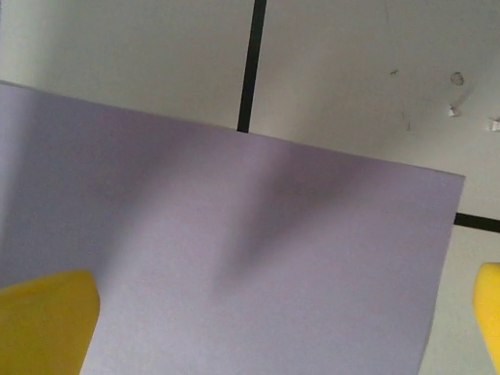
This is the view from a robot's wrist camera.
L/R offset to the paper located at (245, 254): Left 1.2 cm.
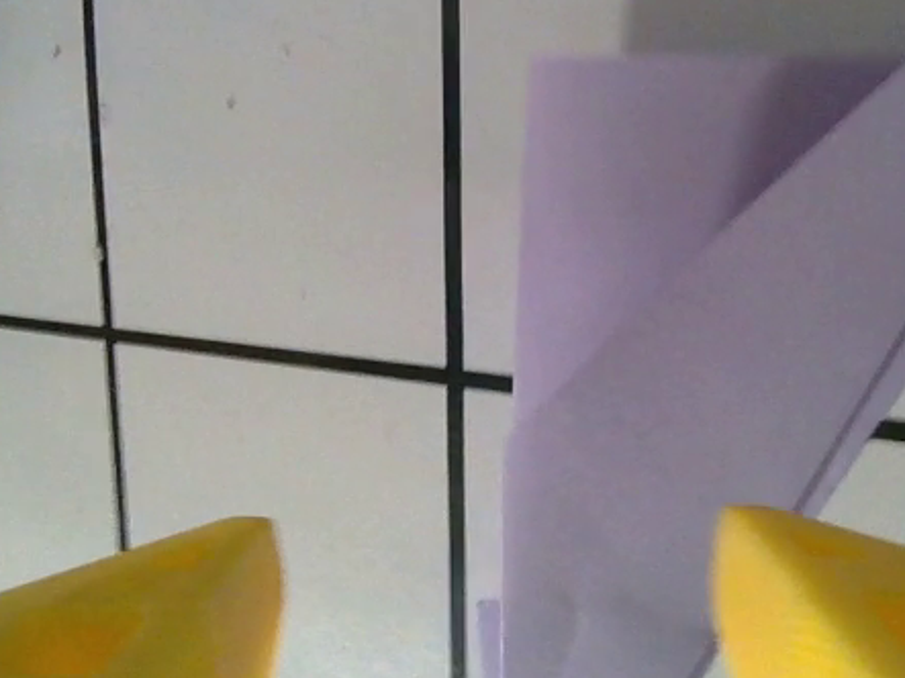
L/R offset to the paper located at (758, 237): Right 4.2 cm.
